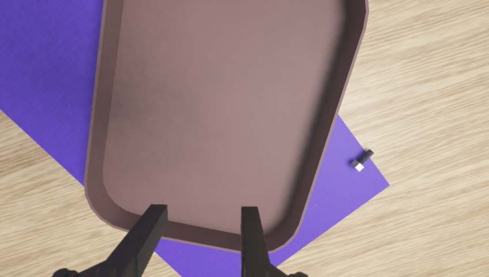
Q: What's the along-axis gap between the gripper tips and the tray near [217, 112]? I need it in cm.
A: 14.2 cm in the pointing direction.
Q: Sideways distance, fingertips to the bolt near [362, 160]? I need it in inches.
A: Roughly 6.4 in right for the bolt near [362, 160].
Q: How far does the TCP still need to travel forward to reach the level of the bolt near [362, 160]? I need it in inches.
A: About 5.5 in.
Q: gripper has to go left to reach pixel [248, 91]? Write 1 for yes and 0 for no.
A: 0
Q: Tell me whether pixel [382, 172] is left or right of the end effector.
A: Hmm, right.
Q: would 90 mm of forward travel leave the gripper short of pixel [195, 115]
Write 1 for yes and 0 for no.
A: 1
